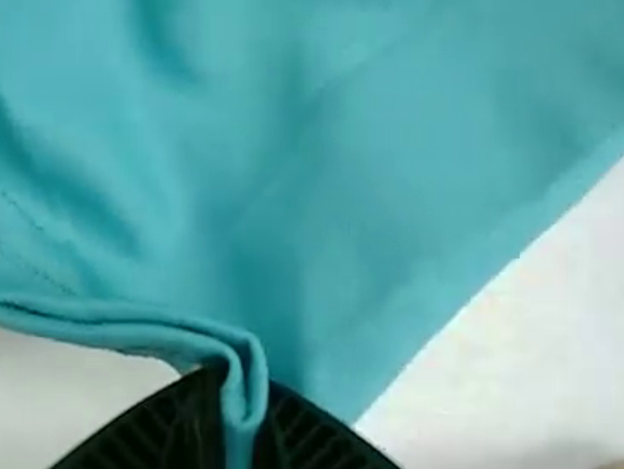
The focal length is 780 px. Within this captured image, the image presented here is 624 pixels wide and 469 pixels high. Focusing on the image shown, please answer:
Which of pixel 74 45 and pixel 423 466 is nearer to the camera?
pixel 74 45

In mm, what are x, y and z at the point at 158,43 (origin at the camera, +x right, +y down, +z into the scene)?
(-31, -38, 155)

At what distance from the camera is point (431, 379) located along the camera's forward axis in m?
0.200

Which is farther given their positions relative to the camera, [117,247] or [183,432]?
[117,247]

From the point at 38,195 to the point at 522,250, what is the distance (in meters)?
0.108

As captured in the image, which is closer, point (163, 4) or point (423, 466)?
point (163, 4)

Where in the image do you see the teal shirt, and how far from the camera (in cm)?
(291, 98), 16.4 cm

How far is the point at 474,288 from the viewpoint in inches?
7.16

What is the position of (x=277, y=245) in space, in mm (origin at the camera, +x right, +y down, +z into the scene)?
(-7, 2, 165)

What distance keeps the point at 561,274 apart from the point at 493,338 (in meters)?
0.022

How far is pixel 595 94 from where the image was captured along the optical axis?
0.557 feet

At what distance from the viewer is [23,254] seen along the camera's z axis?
15.3 cm

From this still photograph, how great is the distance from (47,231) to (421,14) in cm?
8.8

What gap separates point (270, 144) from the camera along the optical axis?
6.51 inches

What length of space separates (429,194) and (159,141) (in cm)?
5.8

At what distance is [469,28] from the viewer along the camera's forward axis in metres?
0.167

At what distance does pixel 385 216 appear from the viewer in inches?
6.56

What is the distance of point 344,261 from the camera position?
0.166 m
